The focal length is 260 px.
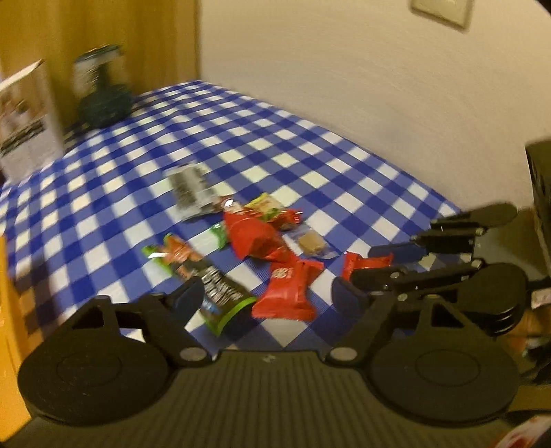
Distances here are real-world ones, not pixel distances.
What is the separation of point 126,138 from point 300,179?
0.314 m

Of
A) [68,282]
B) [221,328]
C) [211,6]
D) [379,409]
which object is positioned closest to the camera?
[379,409]

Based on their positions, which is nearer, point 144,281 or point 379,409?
point 379,409

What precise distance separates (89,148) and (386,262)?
1.589 ft

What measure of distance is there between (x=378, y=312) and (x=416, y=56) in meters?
0.349

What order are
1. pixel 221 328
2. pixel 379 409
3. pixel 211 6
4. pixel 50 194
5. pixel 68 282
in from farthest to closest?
1. pixel 211 6
2. pixel 50 194
3. pixel 68 282
4. pixel 221 328
5. pixel 379 409

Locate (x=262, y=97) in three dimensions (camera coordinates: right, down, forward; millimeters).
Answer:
(-12, -262, 514)

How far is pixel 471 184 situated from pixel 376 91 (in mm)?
201

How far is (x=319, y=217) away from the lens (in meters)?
0.282

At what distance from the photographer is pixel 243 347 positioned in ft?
0.590

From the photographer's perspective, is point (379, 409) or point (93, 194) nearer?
point (379, 409)

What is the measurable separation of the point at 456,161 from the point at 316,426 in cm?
38.1

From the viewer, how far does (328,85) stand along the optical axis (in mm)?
389

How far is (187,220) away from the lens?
269 mm

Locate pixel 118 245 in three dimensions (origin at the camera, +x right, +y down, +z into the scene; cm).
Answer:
(-15.8, 2.9, 23.9)

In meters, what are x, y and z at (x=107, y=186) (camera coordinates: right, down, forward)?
(-0.222, -0.043, 0.303)

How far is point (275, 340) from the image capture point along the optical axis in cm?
18.6

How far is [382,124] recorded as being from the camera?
1.167 ft

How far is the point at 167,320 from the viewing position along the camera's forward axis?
0.076m

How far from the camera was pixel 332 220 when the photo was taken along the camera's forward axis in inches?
11.00

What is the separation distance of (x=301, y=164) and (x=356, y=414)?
0.338 m

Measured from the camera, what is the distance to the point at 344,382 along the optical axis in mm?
49

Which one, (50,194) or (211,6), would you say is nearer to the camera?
(50,194)
